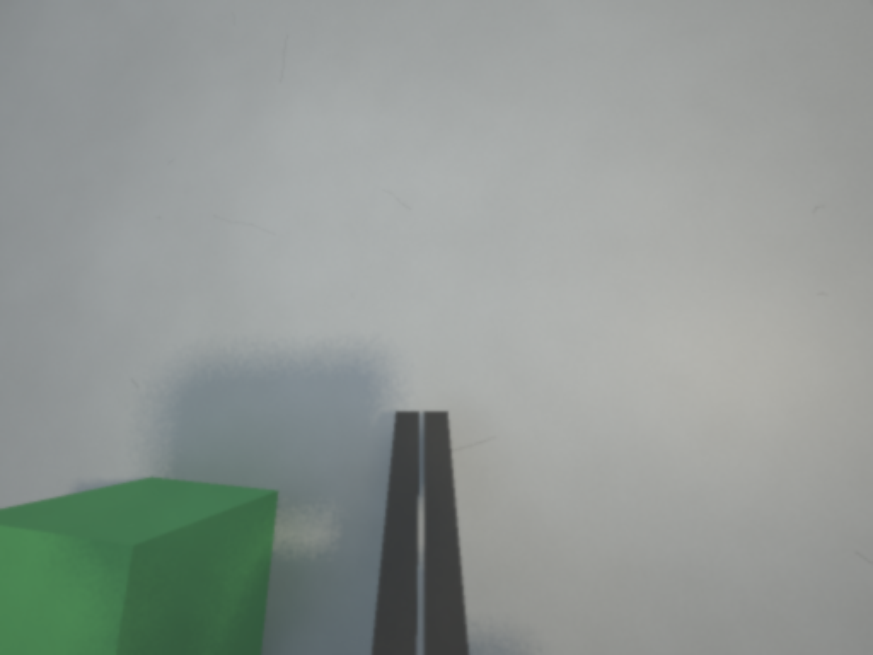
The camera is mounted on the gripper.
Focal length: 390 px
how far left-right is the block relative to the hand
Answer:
left: 4.3 cm
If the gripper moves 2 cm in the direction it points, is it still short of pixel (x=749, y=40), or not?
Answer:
yep
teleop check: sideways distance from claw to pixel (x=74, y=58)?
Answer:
left: 11.9 cm
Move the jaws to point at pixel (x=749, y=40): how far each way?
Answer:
right: 7.5 cm / up: 7.4 cm
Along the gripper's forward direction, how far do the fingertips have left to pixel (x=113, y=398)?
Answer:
2.5 cm
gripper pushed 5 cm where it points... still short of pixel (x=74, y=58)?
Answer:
yep
